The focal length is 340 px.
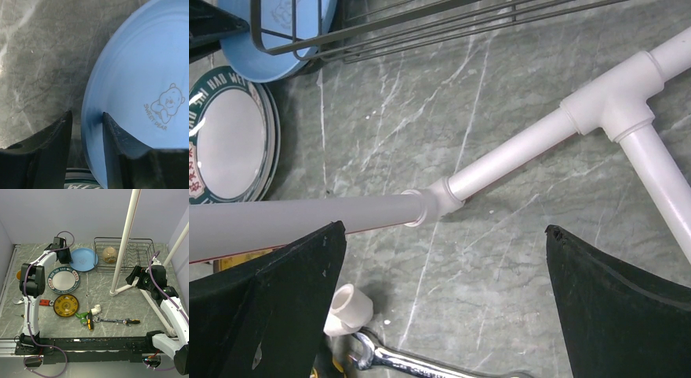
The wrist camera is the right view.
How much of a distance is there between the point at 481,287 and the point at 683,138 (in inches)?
8.28

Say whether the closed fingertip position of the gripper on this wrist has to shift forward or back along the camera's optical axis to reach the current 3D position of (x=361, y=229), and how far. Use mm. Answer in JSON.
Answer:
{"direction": "forward", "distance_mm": 88}

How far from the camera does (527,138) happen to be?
0.909 ft

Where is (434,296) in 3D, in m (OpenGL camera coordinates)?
(-0.005, -0.109, -0.347)

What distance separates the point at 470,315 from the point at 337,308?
13.2cm

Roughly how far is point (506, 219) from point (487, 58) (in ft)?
0.505

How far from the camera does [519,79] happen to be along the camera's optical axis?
0.307 metres

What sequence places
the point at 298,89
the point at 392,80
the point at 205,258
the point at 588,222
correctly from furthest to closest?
the point at 298,89
the point at 392,80
the point at 588,222
the point at 205,258

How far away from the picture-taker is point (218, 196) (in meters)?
0.478

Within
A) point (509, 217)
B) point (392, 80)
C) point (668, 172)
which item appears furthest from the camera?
point (392, 80)

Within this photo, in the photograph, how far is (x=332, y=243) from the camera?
5.32 inches

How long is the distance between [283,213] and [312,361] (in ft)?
0.282

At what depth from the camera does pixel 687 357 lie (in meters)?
0.056

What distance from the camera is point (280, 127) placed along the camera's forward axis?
16.69 inches

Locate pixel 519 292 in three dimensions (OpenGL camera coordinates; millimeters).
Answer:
(73, -94, -306)

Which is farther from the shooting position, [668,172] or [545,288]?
[545,288]

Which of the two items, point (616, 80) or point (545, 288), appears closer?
point (616, 80)

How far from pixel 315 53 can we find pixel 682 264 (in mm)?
401

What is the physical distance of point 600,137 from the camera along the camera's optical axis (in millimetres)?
275

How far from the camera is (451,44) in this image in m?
0.341

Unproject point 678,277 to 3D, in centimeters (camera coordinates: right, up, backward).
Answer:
(18.1, -6.7, -24.8)

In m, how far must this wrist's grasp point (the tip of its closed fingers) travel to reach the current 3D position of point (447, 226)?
0.193

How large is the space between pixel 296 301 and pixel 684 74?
29.6 centimetres

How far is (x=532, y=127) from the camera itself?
27.7 centimetres

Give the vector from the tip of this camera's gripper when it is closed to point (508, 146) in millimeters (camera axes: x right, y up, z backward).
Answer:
(57, 53, -136)

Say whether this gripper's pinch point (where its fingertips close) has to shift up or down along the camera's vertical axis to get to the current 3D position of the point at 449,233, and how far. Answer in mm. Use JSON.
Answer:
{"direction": "down", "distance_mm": 26}

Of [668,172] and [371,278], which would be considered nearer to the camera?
[668,172]
